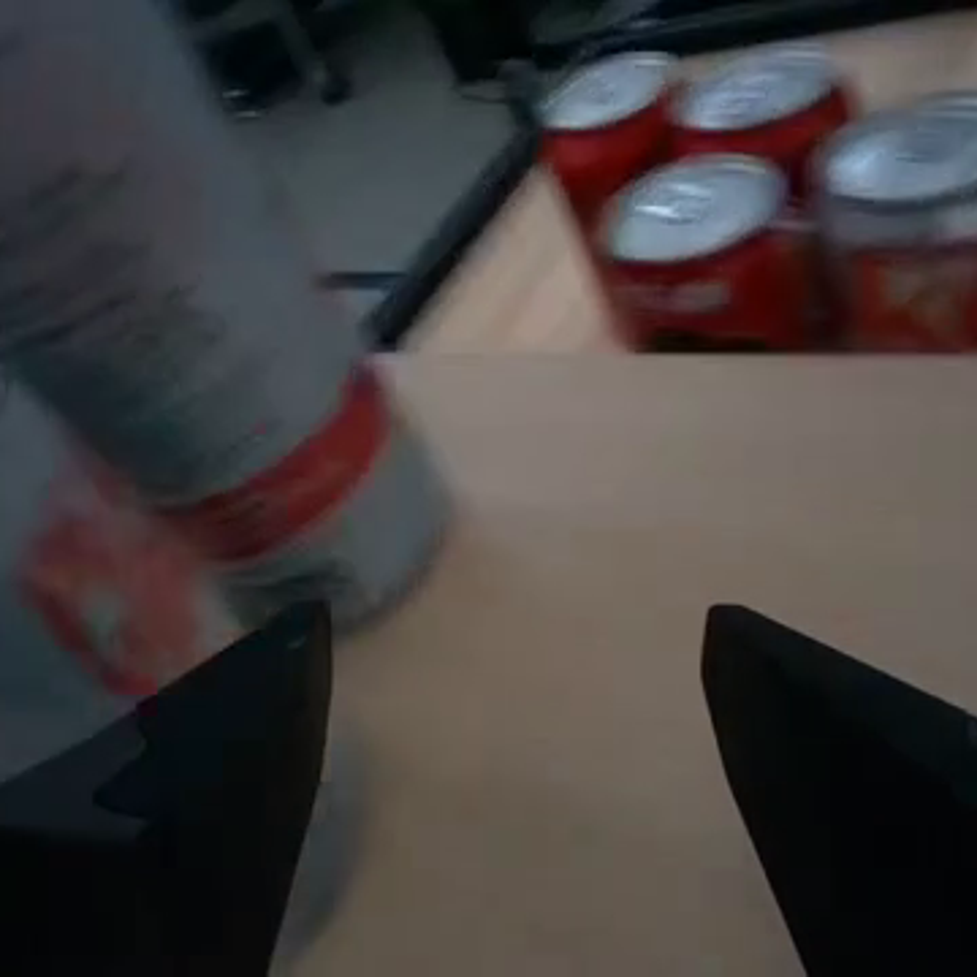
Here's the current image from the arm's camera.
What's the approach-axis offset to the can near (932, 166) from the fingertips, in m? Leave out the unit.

0.161

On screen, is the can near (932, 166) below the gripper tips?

no

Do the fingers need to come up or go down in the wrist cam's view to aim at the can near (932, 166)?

up

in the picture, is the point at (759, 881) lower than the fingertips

yes

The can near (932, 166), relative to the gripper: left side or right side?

right

